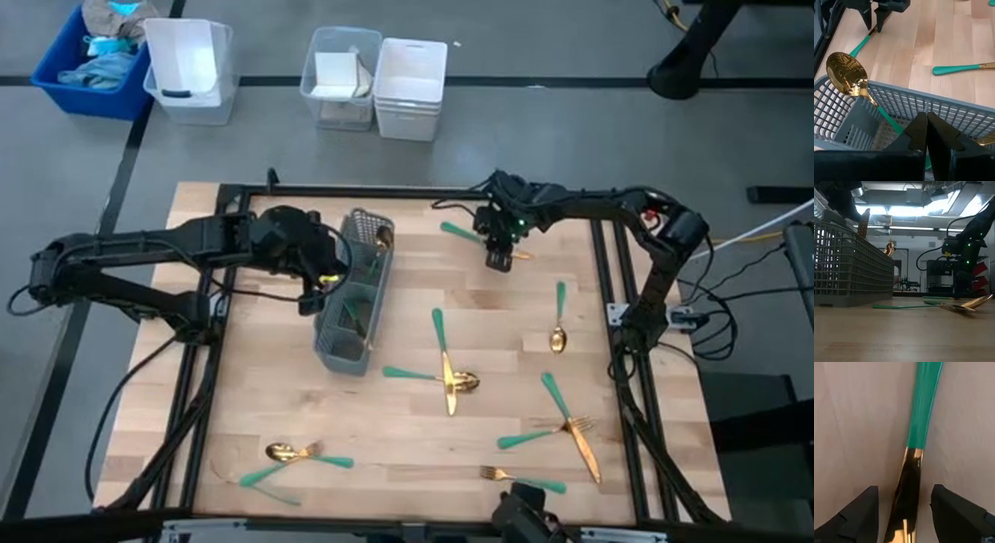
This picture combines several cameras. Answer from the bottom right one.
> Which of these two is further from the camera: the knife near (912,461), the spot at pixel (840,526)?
knife near (912,461)
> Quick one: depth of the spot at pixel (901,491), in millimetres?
114
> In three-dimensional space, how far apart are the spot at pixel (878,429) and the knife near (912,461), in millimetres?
25
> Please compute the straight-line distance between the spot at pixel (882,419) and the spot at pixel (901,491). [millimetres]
39
